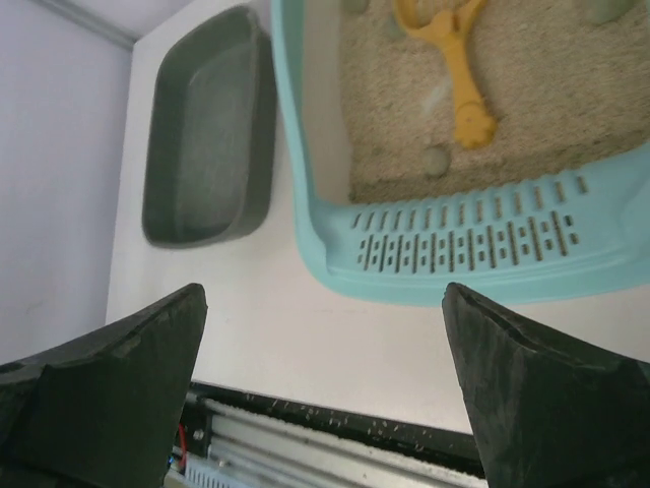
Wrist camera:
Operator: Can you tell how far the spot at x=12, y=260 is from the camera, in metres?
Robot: 0.725 m.
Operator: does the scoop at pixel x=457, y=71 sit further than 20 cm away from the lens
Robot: Yep.
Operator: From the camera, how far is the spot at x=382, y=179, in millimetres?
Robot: 437 mm.
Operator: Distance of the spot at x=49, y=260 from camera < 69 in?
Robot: Yep.
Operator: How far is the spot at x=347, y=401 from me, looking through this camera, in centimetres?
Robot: 44.7 cm.
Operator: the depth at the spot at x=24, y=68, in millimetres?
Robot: 758 mm.
